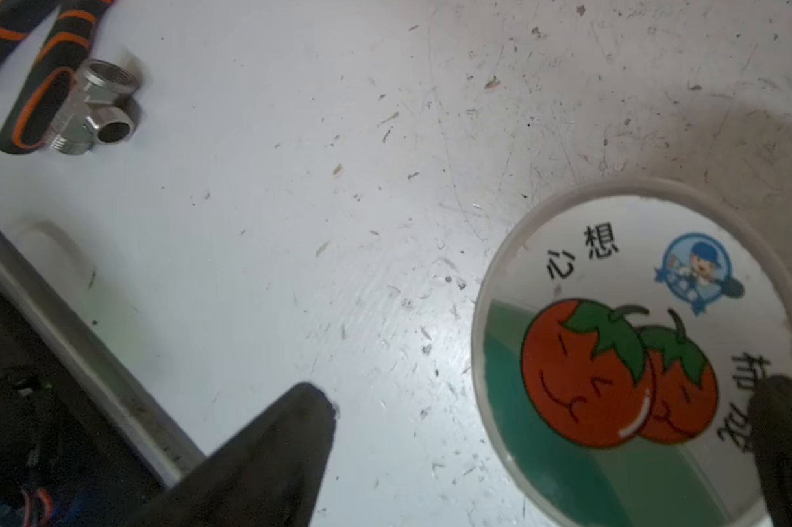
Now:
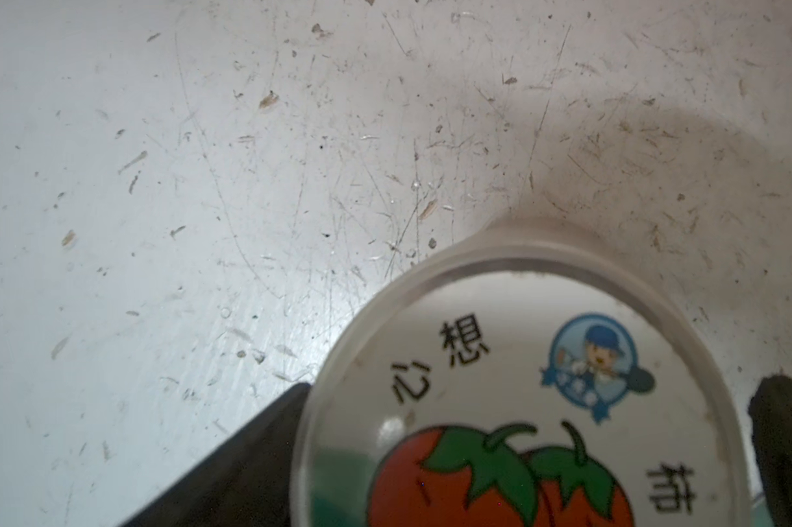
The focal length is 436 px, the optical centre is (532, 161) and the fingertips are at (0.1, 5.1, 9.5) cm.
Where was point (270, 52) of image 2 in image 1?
[497, 46]
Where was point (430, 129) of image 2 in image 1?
[620, 121]
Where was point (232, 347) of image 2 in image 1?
[442, 272]
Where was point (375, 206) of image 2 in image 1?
[566, 178]
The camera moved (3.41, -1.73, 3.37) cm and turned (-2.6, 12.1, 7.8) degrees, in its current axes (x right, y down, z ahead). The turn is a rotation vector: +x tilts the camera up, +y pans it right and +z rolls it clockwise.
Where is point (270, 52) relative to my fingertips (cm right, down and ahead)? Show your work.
Same point in image 1: (497, 46)
Lens distortion: small
Corrected for the turn = (497, 46) rotated by (2.6, -12.1, -7.8) degrees = (382, 32)
Shift in x = 382 - 270 = 112 px
Pixels from centre = 382 - 532 = -150 px
Depth = (focal length * move right - pixels from centre * move ahead) / shift = (436 * 3.41 - (-150) * 3.37) / 112 = (1486.76 - (-505.5)) / 112 = 1992.26 / 112 = 17.8 cm
Right of the camera ~ -10.7 cm
Down from the camera ~ -4.2 cm
Offset = (right, down, depth) - fingertips = (-10.7, -4.2, 17.8) - (0.1, 5.1, 9.5) = (-10.8, -9.3, 8.3) cm
Between the fingers? no
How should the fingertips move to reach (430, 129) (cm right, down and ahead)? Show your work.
Same point in image 1: (620, 121)
Lens distortion: small
Corrected for the turn = (620, 121) rotated by (2.6, -12.1, -7.8) degrees = (520, 97)
Shift in x = 520 - 430 = 90 px
Pixels from centre = 520 - 532 = -12 px
Depth = (focal length * move right - pixels from centre * move ahead) / shift = (436 * 3.41 - (-12) * 3.37) / 90 = (1486.76 - (-40.44)) / 90 = 1527.2 / 90 = 17.0 cm
Right of the camera = (x - centre x) * depth / focal length = (430 - 532) * 17.0 / 436 = -4.0 cm
Down from the camera = (y - centre y) * depth / focal length = (129 - 161) * 17.0 / 436 = -1.2 cm
Offset = (right, down, depth) - fingertips = (-4.0, -1.2, 17.0) - (0.1, 5.1, 9.5) = (-4.1, -6.3, 7.5) cm
Between the fingers? no
